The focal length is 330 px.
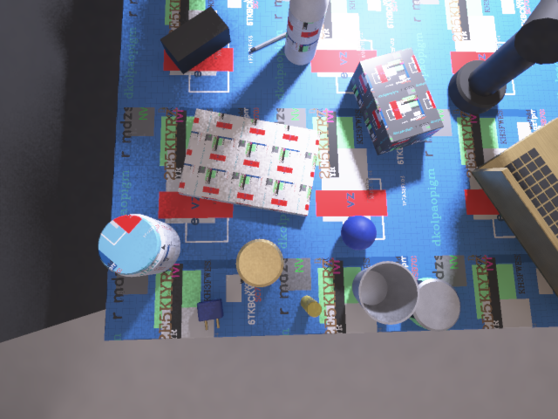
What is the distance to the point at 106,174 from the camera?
1.003 metres

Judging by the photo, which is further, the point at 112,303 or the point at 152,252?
the point at 112,303

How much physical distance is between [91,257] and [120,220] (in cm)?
54.7

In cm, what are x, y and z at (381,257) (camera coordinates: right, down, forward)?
(18.1, 8.6, 58.9)

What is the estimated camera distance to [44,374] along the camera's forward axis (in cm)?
131.9

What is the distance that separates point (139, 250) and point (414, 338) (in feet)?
4.326

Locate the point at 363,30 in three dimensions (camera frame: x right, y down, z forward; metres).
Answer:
(0.165, -0.352, 0.653)

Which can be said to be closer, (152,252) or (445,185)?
(152,252)

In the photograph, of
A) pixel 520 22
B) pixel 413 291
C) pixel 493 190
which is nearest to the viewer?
pixel 413 291

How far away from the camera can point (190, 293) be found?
563 mm

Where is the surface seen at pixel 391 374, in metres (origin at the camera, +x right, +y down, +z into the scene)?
(0.470, 0.684, 1.385)

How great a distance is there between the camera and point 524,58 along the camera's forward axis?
48.4cm

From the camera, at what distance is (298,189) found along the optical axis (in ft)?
1.906

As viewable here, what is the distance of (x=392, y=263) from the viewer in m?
0.500

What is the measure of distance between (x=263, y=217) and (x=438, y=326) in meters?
0.338

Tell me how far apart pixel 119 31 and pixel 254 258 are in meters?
1.044

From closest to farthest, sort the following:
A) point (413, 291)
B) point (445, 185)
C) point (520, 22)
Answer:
1. point (413, 291)
2. point (445, 185)
3. point (520, 22)

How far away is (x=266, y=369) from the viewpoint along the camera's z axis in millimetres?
1363

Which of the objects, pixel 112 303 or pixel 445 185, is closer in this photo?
pixel 112 303

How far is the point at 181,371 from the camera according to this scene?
52.97 inches

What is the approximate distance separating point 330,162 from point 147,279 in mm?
379

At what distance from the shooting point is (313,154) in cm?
59.2

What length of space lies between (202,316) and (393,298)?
314 millimetres
